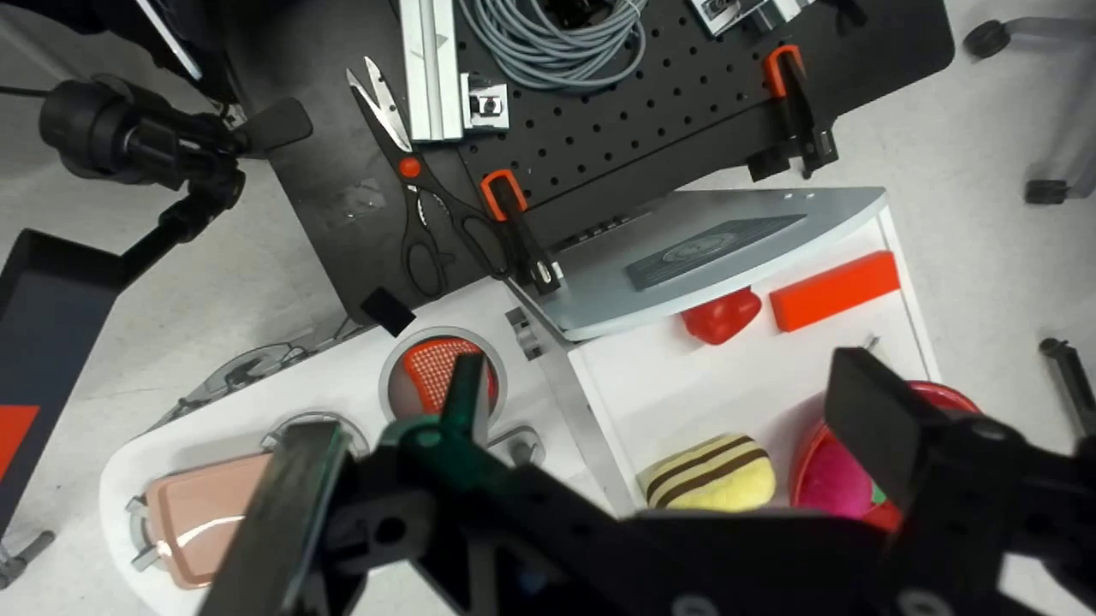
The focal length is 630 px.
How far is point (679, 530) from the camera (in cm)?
9.1
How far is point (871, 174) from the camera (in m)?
1.375
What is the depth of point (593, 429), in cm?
48.8
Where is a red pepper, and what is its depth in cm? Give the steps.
Pixel: (721, 317)
Edges: (689, 332), (760, 305)
Span in the image = sqrt((760 - 689)^2 + (332 - 305)^2) = 76 px
Physical span ≈ 5.0 cm
Distance from the camera = focal length * physical span / span in the image = 630 * 5.0 / 76 = 41.4 cm
